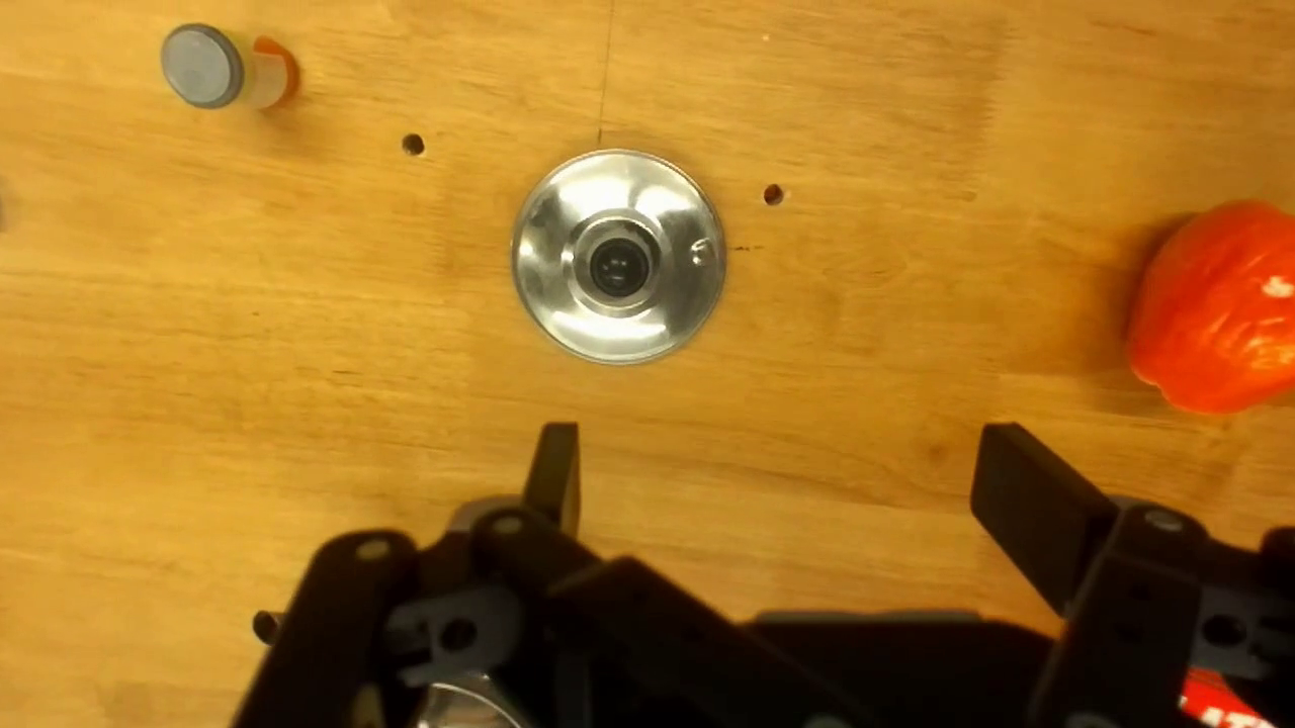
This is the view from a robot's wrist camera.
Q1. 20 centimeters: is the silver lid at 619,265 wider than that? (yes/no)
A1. no

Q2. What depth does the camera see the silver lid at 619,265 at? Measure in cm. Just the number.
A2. 30.8

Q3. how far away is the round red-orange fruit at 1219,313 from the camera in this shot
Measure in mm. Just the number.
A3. 282

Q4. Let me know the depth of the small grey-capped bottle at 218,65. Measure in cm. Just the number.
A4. 27.3

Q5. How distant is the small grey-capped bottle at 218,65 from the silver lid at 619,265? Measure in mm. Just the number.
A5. 165

